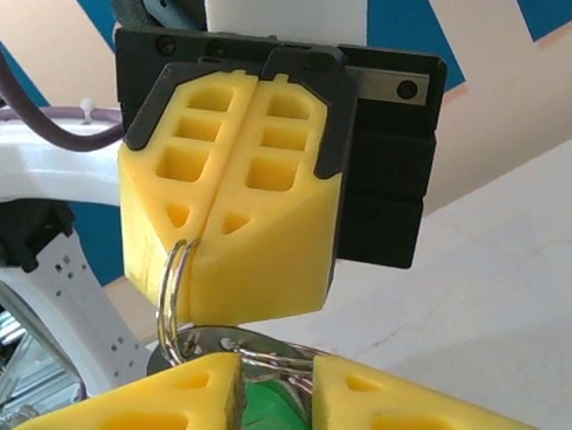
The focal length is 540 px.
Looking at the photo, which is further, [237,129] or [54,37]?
[54,37]

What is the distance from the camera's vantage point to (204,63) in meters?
0.14

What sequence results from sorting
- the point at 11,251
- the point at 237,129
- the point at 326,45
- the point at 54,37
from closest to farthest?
the point at 237,129 → the point at 326,45 → the point at 11,251 → the point at 54,37

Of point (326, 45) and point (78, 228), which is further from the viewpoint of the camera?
point (78, 228)

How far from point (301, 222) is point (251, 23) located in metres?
0.08

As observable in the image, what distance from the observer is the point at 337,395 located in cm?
7.6

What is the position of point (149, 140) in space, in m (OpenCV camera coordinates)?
(-0.031, -0.017, 0.121)

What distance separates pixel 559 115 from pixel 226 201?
2.773 ft

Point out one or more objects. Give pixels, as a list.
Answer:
- keyring (173,289)

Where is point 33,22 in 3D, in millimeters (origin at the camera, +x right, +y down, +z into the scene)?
(-347, -264, 711)

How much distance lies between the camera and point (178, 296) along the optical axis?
99mm

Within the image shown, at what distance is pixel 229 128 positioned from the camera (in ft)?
0.40

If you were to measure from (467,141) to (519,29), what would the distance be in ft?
0.58

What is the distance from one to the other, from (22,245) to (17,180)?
0.295ft

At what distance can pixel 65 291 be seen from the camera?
1.561ft

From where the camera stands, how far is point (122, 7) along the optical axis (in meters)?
0.24

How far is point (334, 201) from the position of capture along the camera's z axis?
11.4 cm

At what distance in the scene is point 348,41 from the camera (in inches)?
6.53
